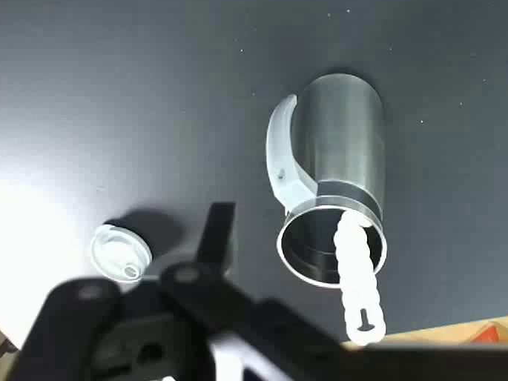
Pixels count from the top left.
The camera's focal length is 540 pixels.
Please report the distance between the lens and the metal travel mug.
46.8 centimeters.
